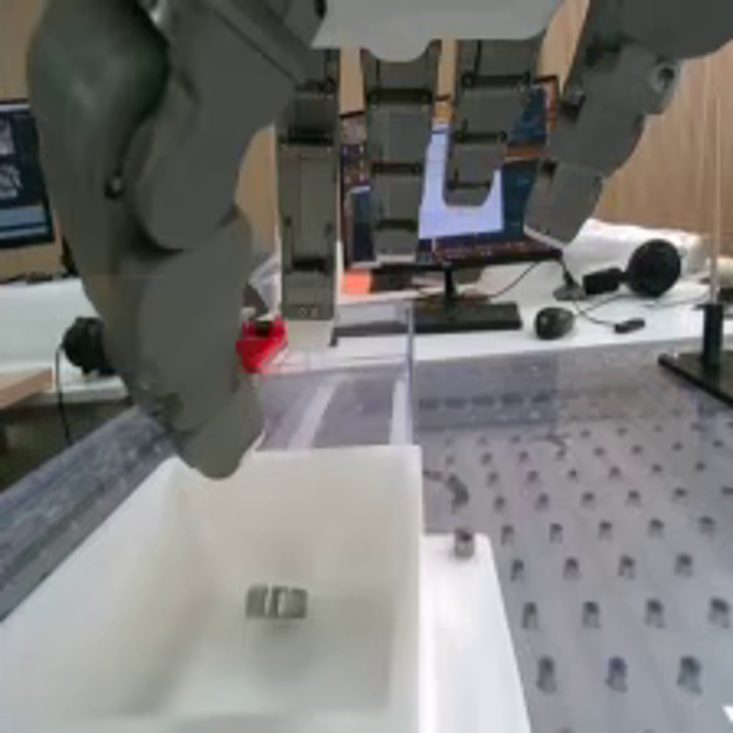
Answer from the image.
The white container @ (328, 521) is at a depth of 17 cm.
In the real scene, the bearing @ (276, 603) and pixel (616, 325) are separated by 79 cm, point to point.
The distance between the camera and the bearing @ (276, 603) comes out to 18 cm.
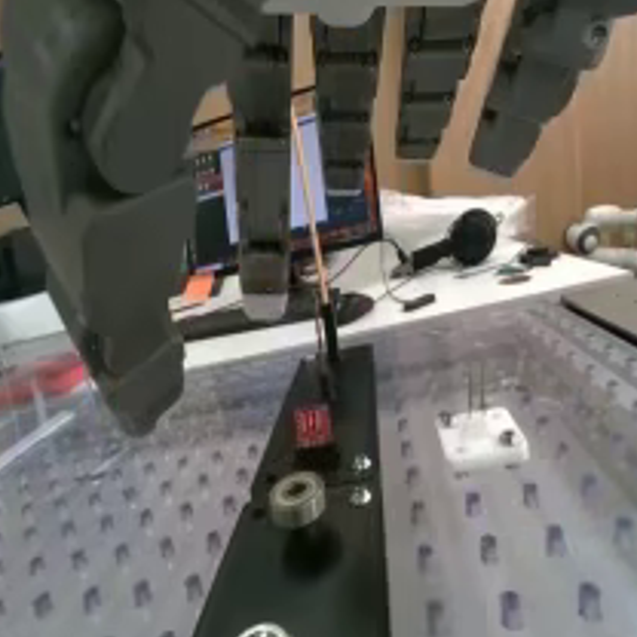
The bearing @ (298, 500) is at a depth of 17 cm.
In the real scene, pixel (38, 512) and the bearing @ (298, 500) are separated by 19 cm, point to point.
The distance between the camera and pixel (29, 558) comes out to 22 cm.
